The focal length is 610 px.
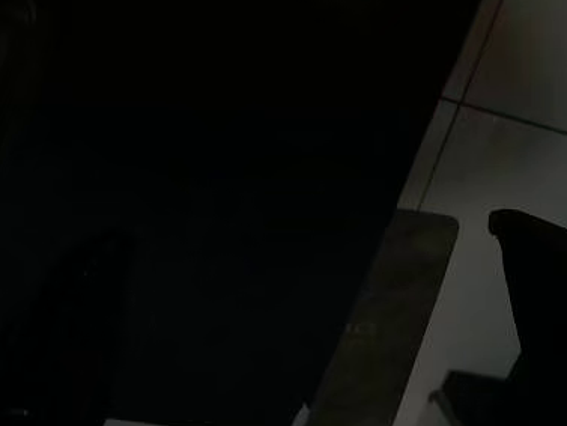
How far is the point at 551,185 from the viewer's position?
65.2 centimetres

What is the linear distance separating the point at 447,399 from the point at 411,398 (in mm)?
42

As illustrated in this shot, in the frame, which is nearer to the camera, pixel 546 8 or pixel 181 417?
pixel 546 8

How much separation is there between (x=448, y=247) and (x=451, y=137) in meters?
0.127

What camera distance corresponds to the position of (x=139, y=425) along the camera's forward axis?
0.694 meters

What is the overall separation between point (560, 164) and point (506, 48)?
150mm

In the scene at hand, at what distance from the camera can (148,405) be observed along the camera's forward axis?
26.88 inches

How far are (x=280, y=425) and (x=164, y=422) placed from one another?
5.22 inches

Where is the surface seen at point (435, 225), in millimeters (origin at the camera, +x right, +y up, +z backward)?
(159, -10, -647)

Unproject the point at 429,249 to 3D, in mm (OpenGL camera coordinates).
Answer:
(155, -36, -660)

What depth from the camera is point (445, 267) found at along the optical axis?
67.5 centimetres

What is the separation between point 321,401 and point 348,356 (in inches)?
2.59

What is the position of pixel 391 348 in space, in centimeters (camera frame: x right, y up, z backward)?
(12.2, -15.0, -71.1)

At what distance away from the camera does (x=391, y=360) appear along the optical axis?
2.358ft

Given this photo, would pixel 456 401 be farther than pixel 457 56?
Yes

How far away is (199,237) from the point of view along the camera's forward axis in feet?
1.945

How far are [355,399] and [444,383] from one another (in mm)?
108

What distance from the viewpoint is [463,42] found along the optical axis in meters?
0.557

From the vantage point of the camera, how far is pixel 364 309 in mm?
679

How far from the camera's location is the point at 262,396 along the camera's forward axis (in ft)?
2.317
